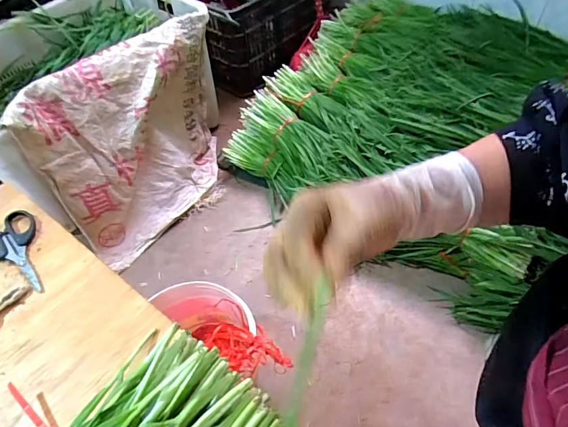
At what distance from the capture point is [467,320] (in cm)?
86.7

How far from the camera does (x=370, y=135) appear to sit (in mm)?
1018

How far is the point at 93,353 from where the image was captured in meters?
0.350

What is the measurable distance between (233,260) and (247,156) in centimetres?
30.5

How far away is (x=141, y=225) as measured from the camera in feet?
3.546

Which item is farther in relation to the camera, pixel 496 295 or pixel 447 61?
pixel 447 61

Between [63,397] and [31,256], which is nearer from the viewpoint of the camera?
[63,397]

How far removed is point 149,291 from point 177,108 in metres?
0.510

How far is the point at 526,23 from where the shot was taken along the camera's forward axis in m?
1.294

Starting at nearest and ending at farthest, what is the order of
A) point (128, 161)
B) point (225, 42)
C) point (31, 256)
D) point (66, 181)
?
point (31, 256) < point (66, 181) < point (128, 161) < point (225, 42)

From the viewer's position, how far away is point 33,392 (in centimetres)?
33.3

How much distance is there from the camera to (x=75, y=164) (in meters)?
0.890

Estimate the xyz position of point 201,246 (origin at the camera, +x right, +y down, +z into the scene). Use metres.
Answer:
(-0.217, 0.089, 1.059)

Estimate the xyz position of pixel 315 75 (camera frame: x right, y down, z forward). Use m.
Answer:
(0.096, -0.412, 1.222)

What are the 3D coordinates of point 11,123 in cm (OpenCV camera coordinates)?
(-51.3, -16.8, 77.2)

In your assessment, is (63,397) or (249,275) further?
(249,275)

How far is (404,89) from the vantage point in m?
1.156

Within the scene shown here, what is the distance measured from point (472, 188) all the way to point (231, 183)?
3.143 feet

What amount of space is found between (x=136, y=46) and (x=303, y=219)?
891mm

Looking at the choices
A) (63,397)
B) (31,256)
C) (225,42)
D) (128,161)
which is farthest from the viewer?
(225,42)

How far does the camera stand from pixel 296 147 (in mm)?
1037

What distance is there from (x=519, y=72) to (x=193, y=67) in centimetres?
93.3

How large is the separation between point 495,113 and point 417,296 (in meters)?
0.508
